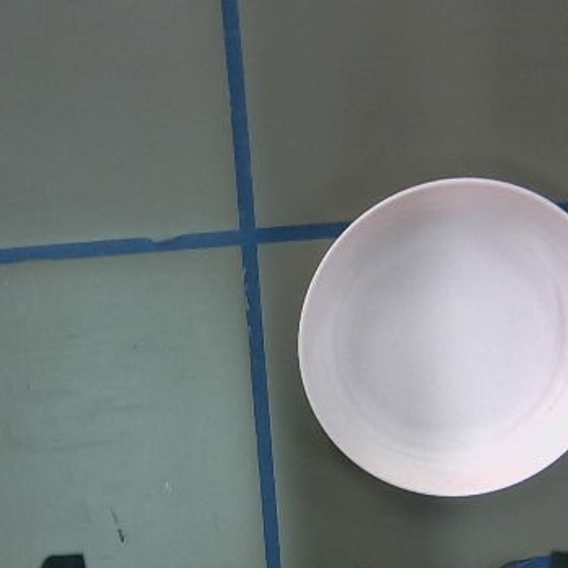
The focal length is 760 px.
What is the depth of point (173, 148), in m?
0.47
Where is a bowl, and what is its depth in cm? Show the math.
Location: (459, 329)
Endpoints: (458, 179), (458, 495)
Apparent size = 495 − 179 = 316 px
Real size ≈ 19.6 cm
Distance = focal length × real size / apparent size = 760 × 19.6 / 316 = 47.1 cm
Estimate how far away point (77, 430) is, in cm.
50.4
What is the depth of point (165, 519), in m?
0.52
